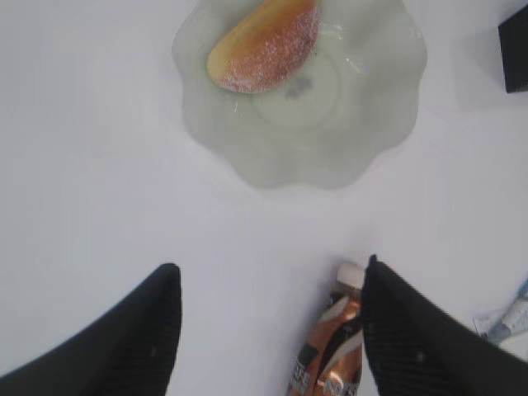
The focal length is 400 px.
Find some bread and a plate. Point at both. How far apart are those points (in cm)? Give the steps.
Bread: pixel (270, 44), depth ~ 33.7 cm
Plate: pixel (314, 131), depth ~ 39.7 cm
Gap across the image ~ 7.8 cm
Depth gap = 39.7 - 33.7 = 6.0 cm
Distance = sqrt(gap across the image**2 + depth gap**2) = sqrt(7.8**2 + 6.0**2) = 9.8 cm
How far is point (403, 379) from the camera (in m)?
0.091
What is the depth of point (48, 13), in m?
0.396
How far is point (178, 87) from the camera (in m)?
0.397
